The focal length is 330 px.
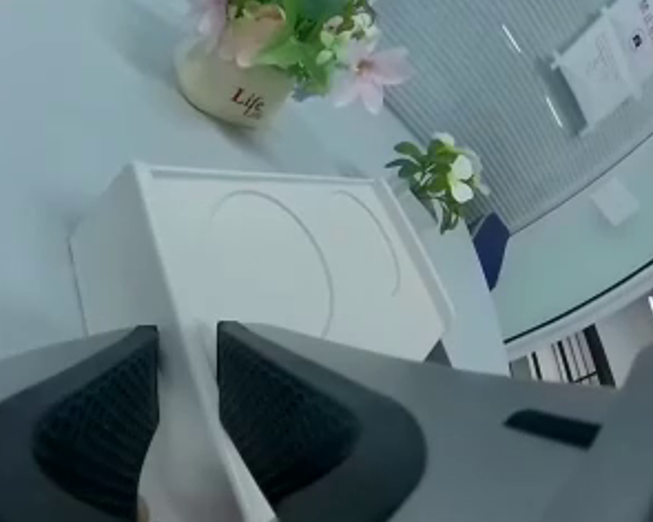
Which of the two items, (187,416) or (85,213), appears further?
(85,213)

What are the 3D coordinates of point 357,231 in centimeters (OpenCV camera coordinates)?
(2.2, -2.0, 24.4)

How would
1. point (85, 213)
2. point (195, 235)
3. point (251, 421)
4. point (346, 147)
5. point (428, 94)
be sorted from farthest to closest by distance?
point (428, 94), point (346, 147), point (85, 213), point (195, 235), point (251, 421)

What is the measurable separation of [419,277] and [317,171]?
0.619 feet

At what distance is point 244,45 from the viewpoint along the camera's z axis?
22.6 cm

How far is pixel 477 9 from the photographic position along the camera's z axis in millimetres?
819

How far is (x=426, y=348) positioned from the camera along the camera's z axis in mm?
254

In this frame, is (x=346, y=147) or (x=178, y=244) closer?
(x=178, y=244)

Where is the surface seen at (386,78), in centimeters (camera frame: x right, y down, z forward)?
(5.7, -14.4, 26.0)

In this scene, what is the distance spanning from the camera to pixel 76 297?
135 mm

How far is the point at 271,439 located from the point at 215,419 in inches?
1.24

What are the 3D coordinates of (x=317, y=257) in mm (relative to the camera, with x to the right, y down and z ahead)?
(-5, -2, 192)

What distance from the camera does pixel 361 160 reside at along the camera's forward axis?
0.56 meters

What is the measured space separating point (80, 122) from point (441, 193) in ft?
1.31

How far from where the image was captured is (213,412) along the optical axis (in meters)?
0.12

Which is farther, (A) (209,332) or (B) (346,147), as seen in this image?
(B) (346,147)

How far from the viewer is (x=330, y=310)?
0.598ft

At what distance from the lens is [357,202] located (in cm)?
26.6

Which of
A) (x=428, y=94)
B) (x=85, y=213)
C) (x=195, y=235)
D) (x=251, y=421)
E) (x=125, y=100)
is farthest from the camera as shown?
(x=428, y=94)

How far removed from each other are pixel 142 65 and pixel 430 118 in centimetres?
100.5

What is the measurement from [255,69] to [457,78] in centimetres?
93.0

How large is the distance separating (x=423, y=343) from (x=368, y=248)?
0.08 metres

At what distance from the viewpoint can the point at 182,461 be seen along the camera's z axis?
0.12 m
